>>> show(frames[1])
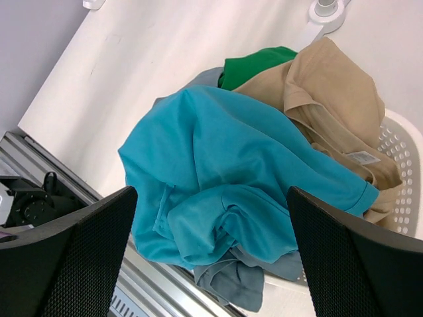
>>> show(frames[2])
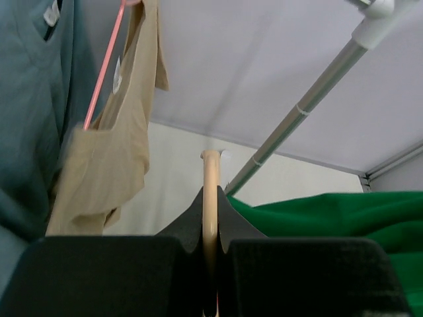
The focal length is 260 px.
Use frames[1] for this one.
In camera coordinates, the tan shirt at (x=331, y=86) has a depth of 30.8 centimetres.
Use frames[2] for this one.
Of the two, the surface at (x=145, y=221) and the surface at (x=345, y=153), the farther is the surface at (x=345, y=153).
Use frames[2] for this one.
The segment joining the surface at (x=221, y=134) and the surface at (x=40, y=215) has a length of 51.1 centimetres.
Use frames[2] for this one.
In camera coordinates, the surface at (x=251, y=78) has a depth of 59.9 centimetres.
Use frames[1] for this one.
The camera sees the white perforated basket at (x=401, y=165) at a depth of 32.7 centimetres.
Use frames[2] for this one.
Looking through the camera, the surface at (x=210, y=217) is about 9.6 centimetres away.
